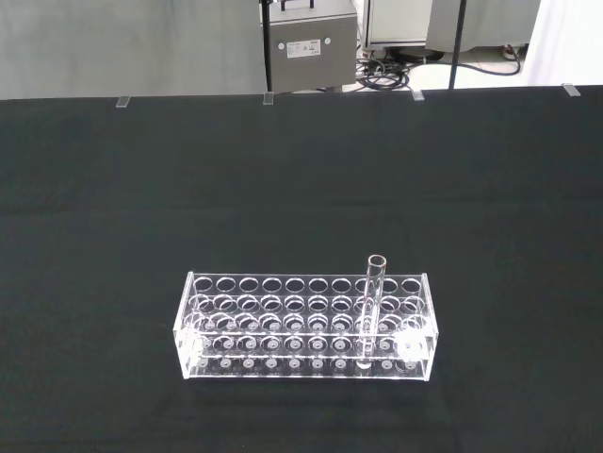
### Measure how far the surface at (425, 172) and the surface at (138, 77) are from each other. Measure in centimetres. Reply in plain English.
That's roughly 117.8 cm.

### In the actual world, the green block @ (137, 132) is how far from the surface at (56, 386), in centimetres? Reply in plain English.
I'd need a view that shows the green block, and this one doesn't.

### Between the surface at (231, 16) and the test tube @ (373, 302), what's the distance, in centimetres? Reply in plain English.
Close to 141.4 cm.

### How far away does the rack @ (307, 326) sit from the point where this was shot, in centimetres? Reply in plain English.
Roughly 56.5 cm.

